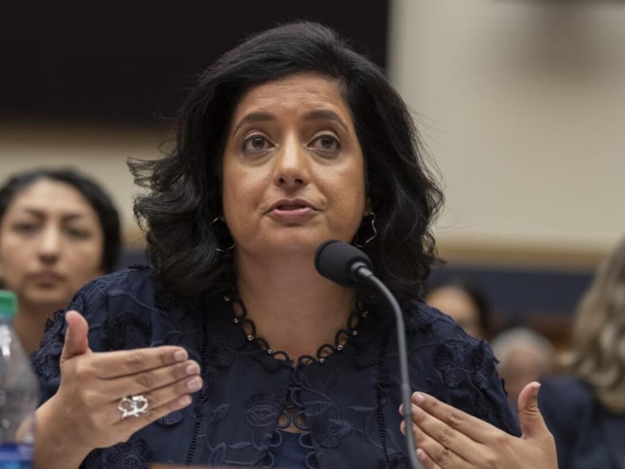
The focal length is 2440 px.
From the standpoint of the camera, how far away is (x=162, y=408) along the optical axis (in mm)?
3876

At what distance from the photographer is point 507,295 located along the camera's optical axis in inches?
518

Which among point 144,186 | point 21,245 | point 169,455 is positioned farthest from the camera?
point 21,245

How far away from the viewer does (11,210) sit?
862 cm

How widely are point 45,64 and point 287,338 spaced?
24.9 ft

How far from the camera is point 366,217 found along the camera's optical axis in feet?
18.3

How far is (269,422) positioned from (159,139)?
26.6 ft

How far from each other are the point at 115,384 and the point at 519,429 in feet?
5.45

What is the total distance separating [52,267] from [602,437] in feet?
6.51

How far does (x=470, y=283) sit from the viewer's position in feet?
36.1

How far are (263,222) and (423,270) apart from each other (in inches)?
28.3

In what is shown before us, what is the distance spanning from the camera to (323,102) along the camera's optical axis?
5.20 meters

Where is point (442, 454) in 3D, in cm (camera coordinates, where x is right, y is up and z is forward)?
(23, -38, 424)

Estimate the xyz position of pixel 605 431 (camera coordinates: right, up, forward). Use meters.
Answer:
(0.90, -0.61, 7.49)

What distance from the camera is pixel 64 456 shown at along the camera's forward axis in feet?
13.4

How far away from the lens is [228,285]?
5358 mm

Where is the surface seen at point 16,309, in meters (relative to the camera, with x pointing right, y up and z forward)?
(-0.43, -0.11, 3.53)

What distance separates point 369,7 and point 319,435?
8.10m

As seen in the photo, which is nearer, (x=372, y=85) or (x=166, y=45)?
(x=372, y=85)

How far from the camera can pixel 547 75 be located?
520 inches

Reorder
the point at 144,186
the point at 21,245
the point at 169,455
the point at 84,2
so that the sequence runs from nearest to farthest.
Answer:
the point at 169,455 → the point at 144,186 → the point at 21,245 → the point at 84,2

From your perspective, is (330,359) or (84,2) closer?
(330,359)

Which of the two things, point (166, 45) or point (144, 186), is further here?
point (166, 45)
